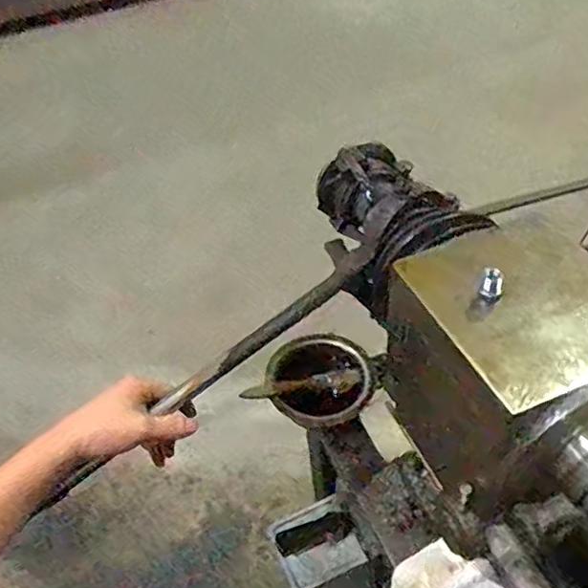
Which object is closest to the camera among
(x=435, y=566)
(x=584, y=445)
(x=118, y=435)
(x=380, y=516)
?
(x=584, y=445)

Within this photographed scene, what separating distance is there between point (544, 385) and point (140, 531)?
4.241 ft

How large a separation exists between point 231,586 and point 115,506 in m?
0.356

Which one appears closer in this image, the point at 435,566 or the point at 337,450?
the point at 435,566

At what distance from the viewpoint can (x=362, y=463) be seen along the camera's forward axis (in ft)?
2.415

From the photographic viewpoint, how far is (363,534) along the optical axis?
698 mm

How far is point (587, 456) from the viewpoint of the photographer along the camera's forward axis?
43.9 centimetres

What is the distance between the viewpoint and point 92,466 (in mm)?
526

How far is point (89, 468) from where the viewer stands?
521 millimetres

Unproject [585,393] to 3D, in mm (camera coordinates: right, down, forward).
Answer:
(205, 70, 422)

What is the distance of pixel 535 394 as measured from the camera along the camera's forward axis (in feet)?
1.381

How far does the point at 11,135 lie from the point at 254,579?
1.286 meters

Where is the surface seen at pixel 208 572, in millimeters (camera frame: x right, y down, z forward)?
(-192, 628, 1354)

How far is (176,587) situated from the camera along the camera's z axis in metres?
1.343

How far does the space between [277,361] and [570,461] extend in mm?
396

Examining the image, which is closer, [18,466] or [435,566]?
[18,466]

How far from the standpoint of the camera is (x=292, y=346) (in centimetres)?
77.4

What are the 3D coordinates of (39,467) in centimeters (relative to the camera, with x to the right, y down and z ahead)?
(-20.3, 13.8, 47.9)

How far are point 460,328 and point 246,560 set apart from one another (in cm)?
108.1

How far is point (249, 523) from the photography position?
1.481 m

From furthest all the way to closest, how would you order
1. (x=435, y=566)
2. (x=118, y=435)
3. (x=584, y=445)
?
(x=435, y=566) → (x=118, y=435) → (x=584, y=445)

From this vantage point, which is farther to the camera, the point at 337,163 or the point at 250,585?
the point at 250,585

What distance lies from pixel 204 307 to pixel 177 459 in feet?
2.946
